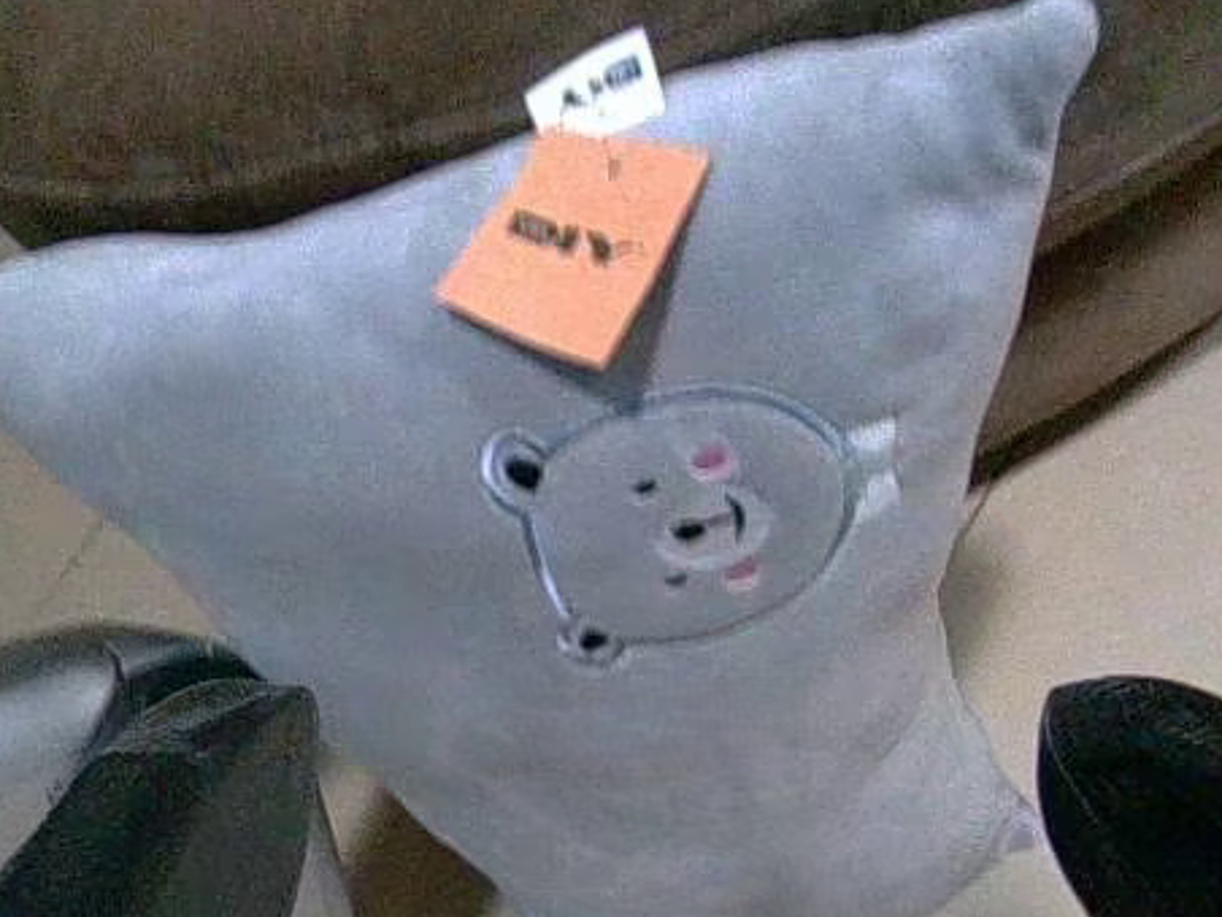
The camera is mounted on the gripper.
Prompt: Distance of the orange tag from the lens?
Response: 220 millimeters

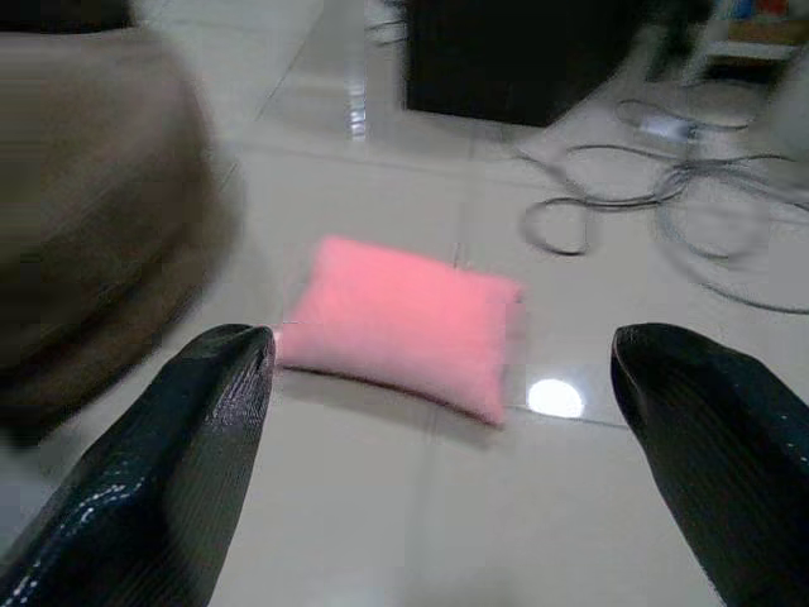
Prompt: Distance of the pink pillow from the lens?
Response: 788 millimeters

